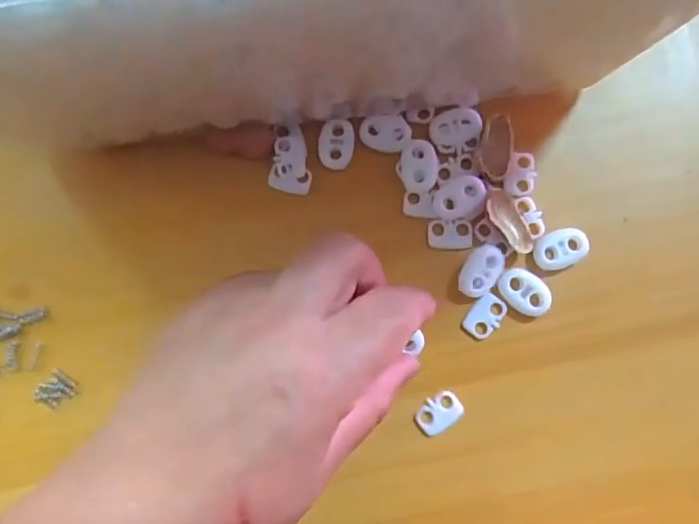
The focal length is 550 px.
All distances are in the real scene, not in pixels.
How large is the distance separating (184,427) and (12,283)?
0.135 meters

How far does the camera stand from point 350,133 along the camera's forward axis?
23.5 centimetres

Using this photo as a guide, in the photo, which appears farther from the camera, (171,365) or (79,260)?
(79,260)

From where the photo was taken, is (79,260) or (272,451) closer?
(272,451)

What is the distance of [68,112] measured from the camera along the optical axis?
0.657 feet

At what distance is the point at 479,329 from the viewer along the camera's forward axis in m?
0.226

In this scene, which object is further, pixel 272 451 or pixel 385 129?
pixel 385 129

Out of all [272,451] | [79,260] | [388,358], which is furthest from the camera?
[79,260]

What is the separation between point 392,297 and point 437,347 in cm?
5.5

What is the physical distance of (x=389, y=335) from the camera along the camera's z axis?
0.576 feet

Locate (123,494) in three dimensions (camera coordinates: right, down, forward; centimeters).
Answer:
(-6.4, 6.6, 15.6)

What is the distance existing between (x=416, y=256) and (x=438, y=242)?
1.1cm

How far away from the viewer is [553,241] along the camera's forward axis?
0.225 m

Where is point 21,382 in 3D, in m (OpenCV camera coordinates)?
(-0.140, 0.051, 0.234)

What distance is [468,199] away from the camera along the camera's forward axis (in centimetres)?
22.6

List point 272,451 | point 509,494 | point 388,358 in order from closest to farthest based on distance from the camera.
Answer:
1. point 272,451
2. point 388,358
3. point 509,494

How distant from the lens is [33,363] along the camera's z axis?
0.234 meters

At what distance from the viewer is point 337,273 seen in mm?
182

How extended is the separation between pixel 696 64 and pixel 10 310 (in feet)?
1.034

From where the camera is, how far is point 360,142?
0.783 ft

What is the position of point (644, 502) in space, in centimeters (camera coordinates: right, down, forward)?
(12.0, 9.7, 22.2)

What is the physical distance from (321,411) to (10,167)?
19.1 centimetres

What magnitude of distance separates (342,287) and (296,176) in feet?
0.233
